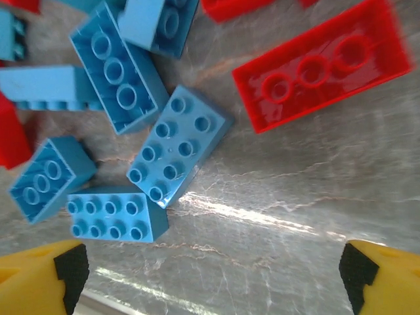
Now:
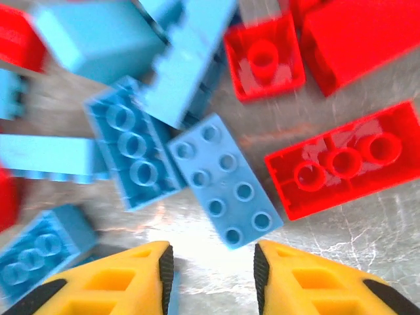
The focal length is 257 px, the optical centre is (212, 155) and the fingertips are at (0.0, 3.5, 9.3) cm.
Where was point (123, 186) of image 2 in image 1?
[109, 111]
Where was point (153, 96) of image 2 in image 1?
[124, 19]
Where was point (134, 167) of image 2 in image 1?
[118, 92]
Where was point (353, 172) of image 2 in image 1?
[322, 80]
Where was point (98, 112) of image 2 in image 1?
[83, 44]
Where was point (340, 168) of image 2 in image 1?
[310, 77]
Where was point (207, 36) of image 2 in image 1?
out of view
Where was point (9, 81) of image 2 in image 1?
[11, 22]
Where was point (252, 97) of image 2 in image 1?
[220, 8]
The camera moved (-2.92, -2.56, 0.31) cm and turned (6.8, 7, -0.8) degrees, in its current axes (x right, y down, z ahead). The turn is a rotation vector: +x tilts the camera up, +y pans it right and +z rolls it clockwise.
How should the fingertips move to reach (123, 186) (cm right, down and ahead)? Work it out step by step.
In image 1: (109, 111)
Lens distortion: small
With the camera's turn undone = (109, 111) rotated by (-6.8, -7, 0.8) degrees = (73, 139)
Disparity in x = 73 - 123 = -50 px
Pixels from centre = 73 - 212 = -139 px
Depth = (focal length × move right - pixels from centre × move ahead) / disparity = (257 × (-2.92) - (-139) × 0.31) / (-50) = (-750.44 - (-43.09)) / (-50) = -707.35 / (-50) = 14.1 cm
Right of the camera = (x - centre x) × depth / focal length = (123 - 212) × 14.1 / 257 = -4.9 cm
Down from the camera = (y - centre y) × depth / focal length = (186 - 155) × 14.1 / 257 = 1.7 cm
Offset = (right, down, depth) - fingertips = (-4.9, 1.7, 14.1) - (0.0, 3.5, 9.3) = (-4.9, -1.8, 4.8) cm
Between the fingers? no
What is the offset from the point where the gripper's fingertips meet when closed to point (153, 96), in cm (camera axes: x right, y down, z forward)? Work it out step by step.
In image 1: (124, 19)
Lens distortion: small
With the camera's turn undone = (124, 19) rotated by (-6.8, -7, 0.8) degrees = (95, 49)
Disparity in x = 95 - 153 = -58 px
Pixels from centre = 95 - 212 = -117 px
Depth = (focal length × move right - pixels from centre × move ahead) / disparity = (257 × (-2.92) - (-117) × 0.31) / (-58) = (-750.44 - (-36.27)) / (-58) = -714.17 / (-58) = 12.3 cm
Right of the camera = (x - centre x) × depth / focal length = (153 - 212) × 12.3 / 257 = -2.8 cm
Down from the camera = (y - centre y) × depth / focal length = (96 - 155) × 12.3 / 257 = -2.8 cm
Offset = (right, down, depth) - fingertips = (-2.8, -2.8, 12.3) - (0.0, 3.5, 9.3) = (-2.8, -6.3, 3.0) cm
Between the fingers? no
